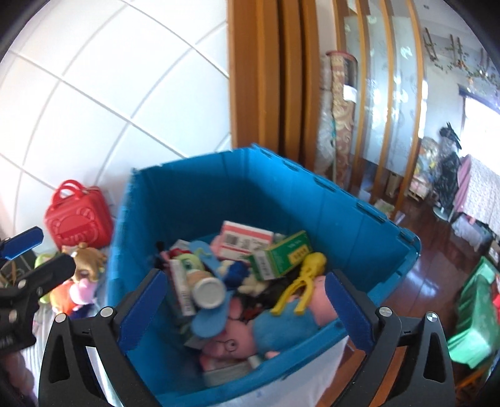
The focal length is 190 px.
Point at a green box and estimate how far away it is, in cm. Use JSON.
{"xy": [273, 262], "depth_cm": 33.3}
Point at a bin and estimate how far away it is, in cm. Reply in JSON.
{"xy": [184, 199], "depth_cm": 60.4}
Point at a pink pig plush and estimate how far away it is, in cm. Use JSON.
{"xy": [268, 335], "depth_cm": 24.3}
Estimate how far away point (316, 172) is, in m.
1.106
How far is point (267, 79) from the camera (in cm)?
68.0
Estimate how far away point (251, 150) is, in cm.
61.0
